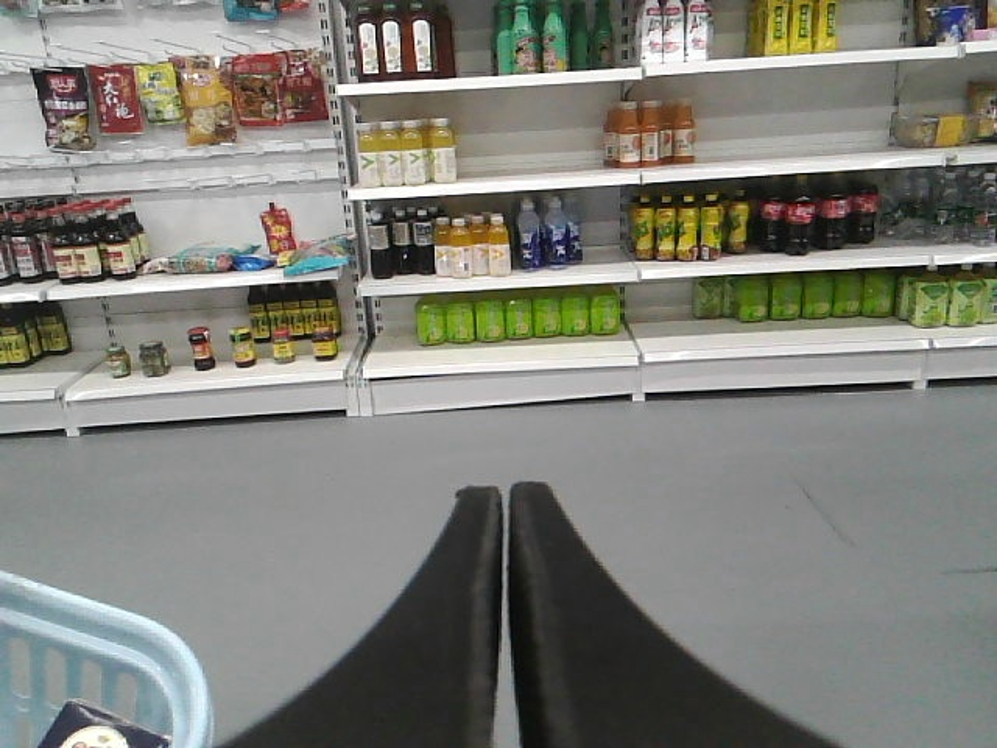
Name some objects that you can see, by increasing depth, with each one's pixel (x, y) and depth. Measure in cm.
light blue plastic basket: [56, 645], 32.8 cm
white metal shelf: [150, 284], 239.5 cm
black packaged item: [63, 92], 247.2 cm
white metal shelf: [611, 265], 248.4 cm
snack bag: [159, 95], 248.9 cm
small glass jar: [155, 360], 249.2 cm
small glass jar: [243, 349], 250.5 cm
small glass jar: [117, 359], 251.0 cm
small glass jar: [284, 351], 252.1 cm
green beverage can: [430, 314], 255.7 cm
green beverage can: [605, 303], 255.9 cm
green beverage can: [818, 287], 255.9 cm
green beverage can: [879, 285], 256.2 cm
green beverage can: [848, 285], 256.3 cm
green beverage can: [460, 324], 256.6 cm
green beverage can: [751, 293], 257.6 cm
green beverage can: [575, 318], 257.9 cm
green beverage can: [785, 303], 258.4 cm
green beverage can: [708, 292], 264.0 cm

